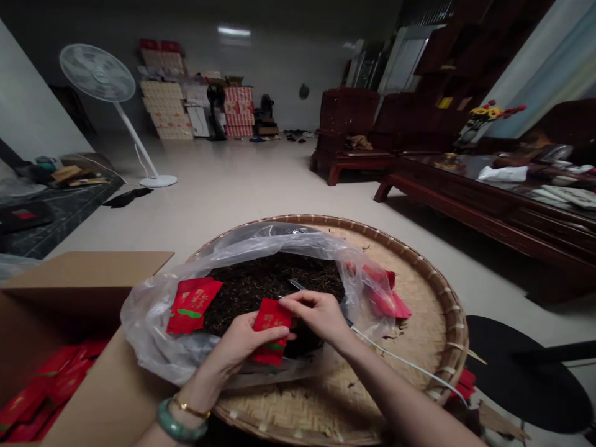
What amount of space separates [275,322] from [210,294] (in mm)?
160

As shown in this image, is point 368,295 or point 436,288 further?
point 436,288

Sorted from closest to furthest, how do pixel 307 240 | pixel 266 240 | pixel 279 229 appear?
pixel 266 240
pixel 307 240
pixel 279 229

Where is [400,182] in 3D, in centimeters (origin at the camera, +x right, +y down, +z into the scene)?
(80.0, -42.8, 158.2)

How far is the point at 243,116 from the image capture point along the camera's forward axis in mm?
4010

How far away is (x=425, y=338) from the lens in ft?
1.436

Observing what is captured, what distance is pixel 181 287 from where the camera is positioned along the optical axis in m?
0.395

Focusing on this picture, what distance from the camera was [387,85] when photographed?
360.1 centimetres

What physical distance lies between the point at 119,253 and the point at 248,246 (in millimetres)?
527

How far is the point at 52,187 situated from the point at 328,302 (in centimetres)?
242.4

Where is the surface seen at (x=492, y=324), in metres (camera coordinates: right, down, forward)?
(0.869, 0.604, 0.929)

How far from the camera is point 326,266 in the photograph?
1.555ft

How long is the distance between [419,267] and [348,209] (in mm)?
1238

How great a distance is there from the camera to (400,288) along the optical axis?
56.2 centimetres

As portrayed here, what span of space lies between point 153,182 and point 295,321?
2293mm

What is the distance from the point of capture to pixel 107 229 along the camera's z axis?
3.821 ft

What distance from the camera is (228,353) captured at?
260 mm

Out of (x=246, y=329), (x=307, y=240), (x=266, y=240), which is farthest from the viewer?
(x=307, y=240)

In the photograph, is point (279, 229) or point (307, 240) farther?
point (279, 229)

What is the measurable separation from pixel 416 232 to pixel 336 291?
1322mm

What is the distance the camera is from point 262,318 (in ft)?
1.001

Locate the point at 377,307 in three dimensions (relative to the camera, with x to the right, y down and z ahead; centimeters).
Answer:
(17.6, 25.0, 44.7)
